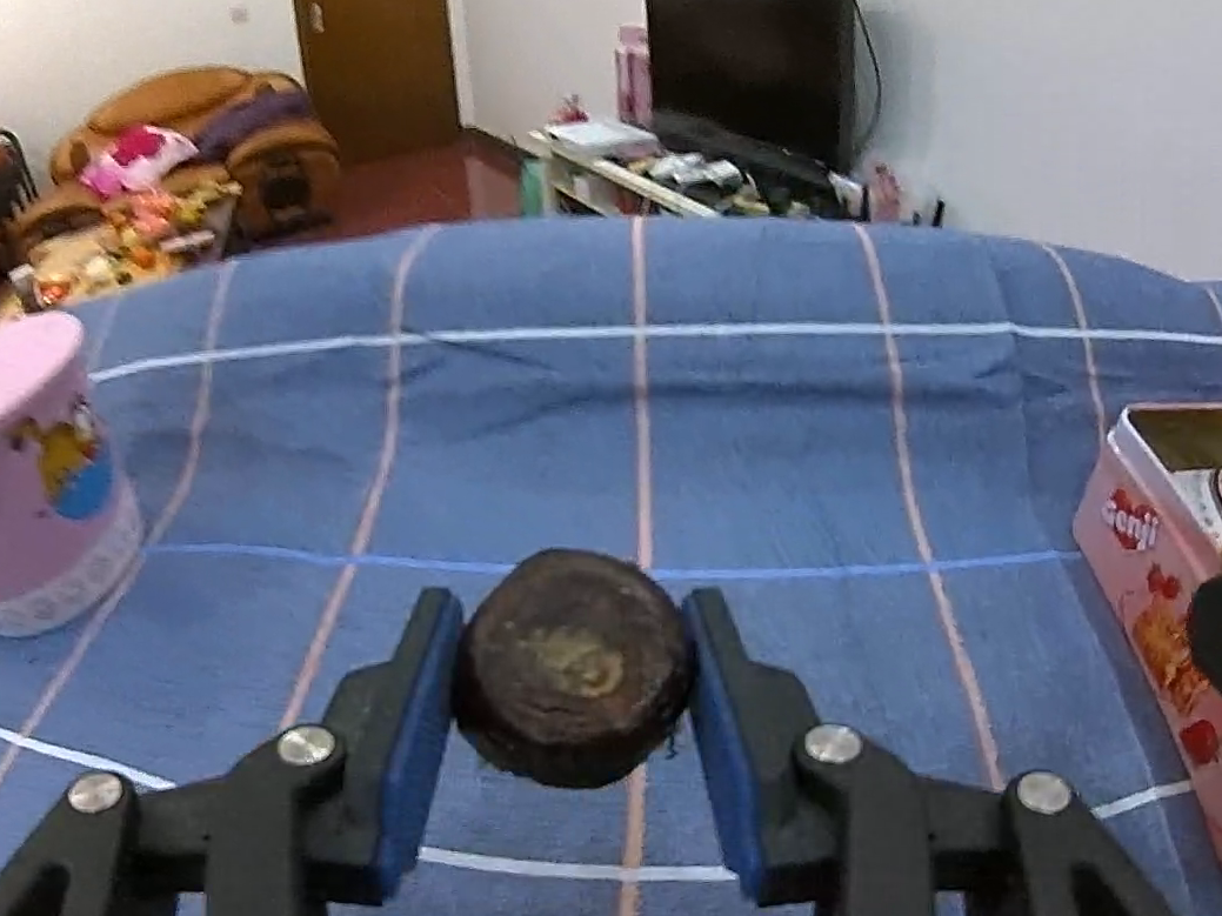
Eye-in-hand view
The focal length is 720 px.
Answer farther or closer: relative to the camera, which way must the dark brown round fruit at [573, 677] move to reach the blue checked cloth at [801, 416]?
Farther
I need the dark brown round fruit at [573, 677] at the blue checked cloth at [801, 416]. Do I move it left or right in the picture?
Right
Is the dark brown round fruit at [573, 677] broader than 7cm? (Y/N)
N
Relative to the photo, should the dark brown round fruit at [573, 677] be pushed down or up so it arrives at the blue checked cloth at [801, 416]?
Up
